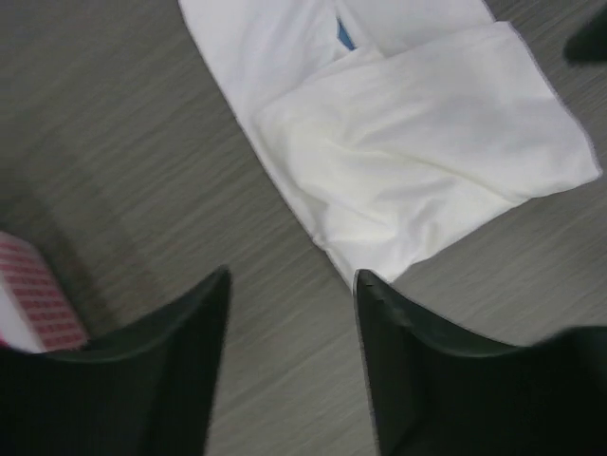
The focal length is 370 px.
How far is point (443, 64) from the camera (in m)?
0.287
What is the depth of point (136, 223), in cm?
31.8
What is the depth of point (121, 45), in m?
0.328
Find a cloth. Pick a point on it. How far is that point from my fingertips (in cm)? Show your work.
Where the fingertips would meet: pixel (296, 275), depth: about 14.9 cm
Cloth: pixel (395, 154), depth: about 28.4 cm
Ahead = object depth - fingertip depth = 28.4 - 14.9 = 13.5 cm
Right of the fingertips: about 7.2 cm
Down from the fingertips: about -7.6 cm
Straight-line distance = sqrt(ahead^2 + right^2 + down^2) = sqrt(13.5^2 + 7.2^2 + (-7.6)^2) = 17.1 cm
